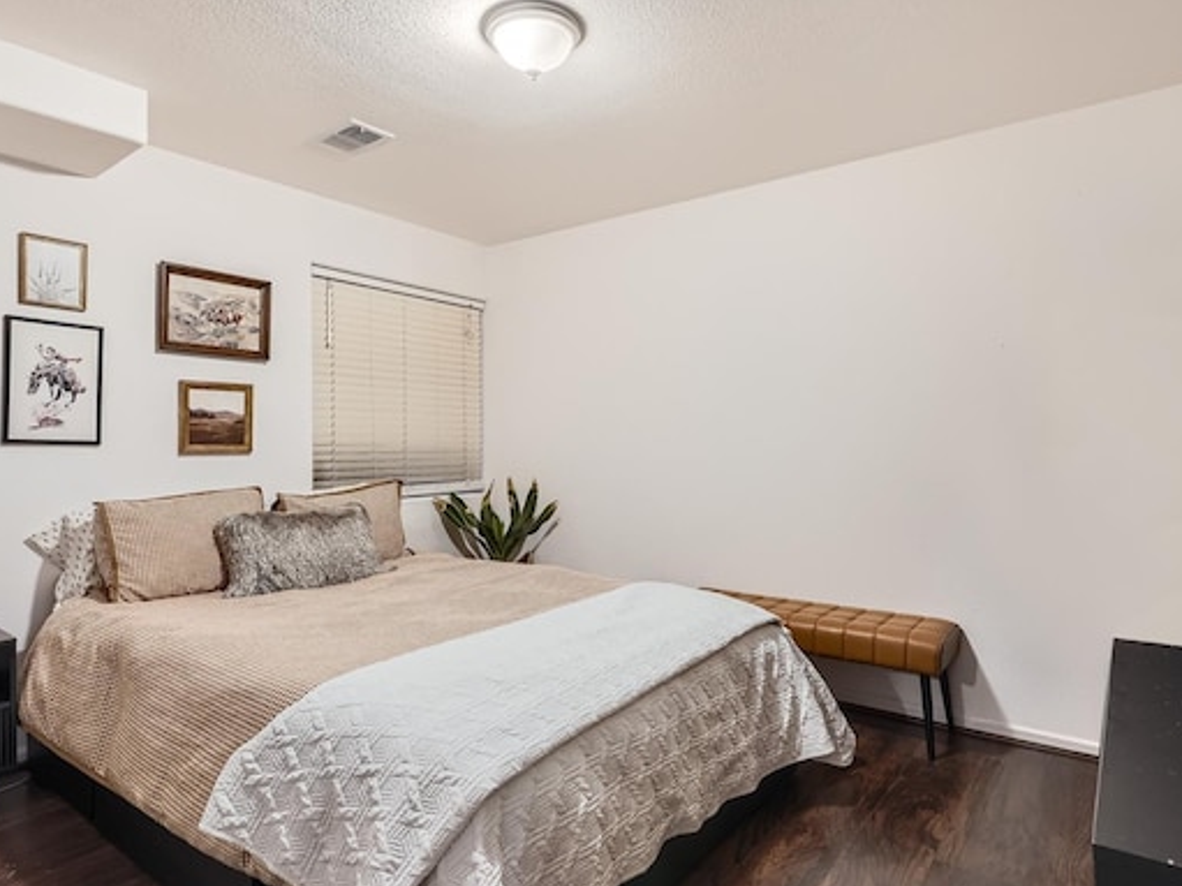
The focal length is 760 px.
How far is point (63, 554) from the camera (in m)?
2.830
